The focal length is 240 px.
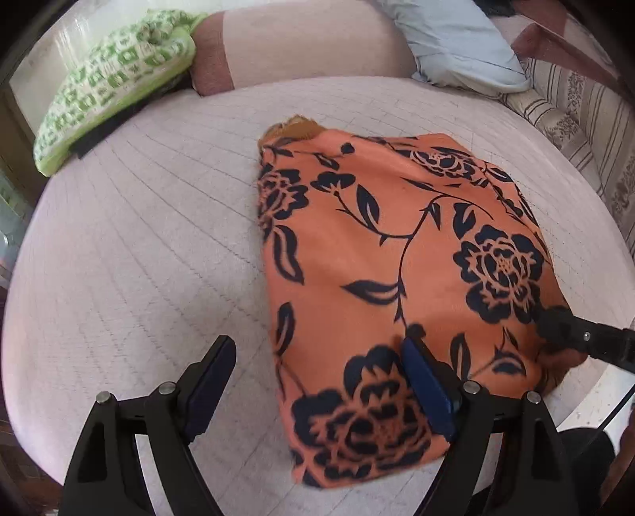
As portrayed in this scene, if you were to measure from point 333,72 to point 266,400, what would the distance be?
629 mm

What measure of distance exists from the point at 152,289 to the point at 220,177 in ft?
0.49

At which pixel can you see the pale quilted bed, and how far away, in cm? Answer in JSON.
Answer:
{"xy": [138, 246], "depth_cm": 21.6}

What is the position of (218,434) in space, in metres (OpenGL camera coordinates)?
(-0.071, -0.117, -0.137)

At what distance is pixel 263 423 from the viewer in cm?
14.4

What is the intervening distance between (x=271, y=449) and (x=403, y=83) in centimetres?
65.4

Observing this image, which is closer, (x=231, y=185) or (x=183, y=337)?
(x=183, y=337)

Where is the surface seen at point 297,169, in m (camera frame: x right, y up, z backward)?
(-0.016, 0.083, -0.186)

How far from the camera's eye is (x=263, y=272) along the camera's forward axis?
199 mm

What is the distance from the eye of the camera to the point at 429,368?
8.9cm

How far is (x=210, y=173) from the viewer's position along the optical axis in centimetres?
26.4

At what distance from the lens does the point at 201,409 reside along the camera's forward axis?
2.78 inches

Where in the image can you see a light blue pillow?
[456,40]

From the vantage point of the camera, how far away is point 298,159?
19.4cm

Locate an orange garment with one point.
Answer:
[397, 254]

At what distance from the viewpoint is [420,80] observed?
1.406 feet

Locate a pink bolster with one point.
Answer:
(293, 43)

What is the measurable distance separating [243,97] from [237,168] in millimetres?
263

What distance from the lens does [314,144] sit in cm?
21.1

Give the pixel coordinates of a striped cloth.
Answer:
(574, 114)

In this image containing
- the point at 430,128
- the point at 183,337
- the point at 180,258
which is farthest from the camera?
the point at 430,128

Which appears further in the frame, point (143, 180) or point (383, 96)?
point (383, 96)
